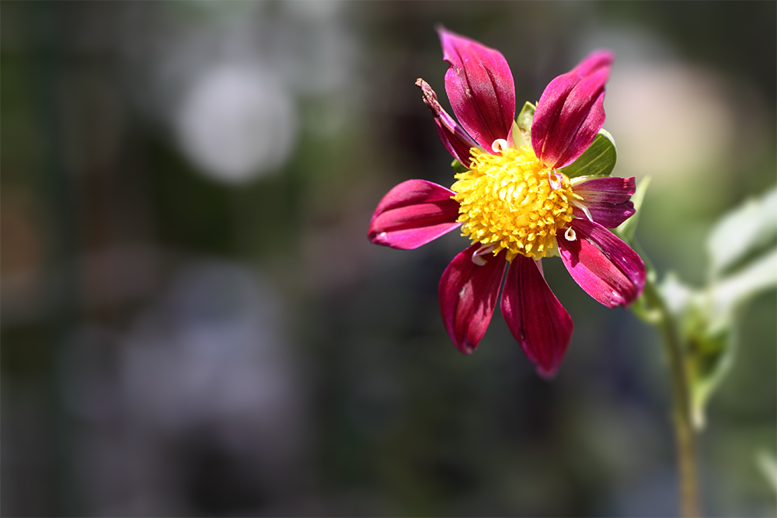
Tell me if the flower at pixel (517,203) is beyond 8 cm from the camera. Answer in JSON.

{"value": true}

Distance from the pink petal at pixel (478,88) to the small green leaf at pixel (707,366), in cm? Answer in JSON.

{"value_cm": 8.7}

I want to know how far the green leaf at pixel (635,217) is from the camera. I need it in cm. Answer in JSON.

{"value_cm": 13.5}

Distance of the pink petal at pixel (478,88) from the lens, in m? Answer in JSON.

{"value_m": 0.140}

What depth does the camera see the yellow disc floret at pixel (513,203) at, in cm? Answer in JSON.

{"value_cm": 13.8}

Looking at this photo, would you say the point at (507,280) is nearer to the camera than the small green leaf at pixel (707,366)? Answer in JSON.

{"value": true}

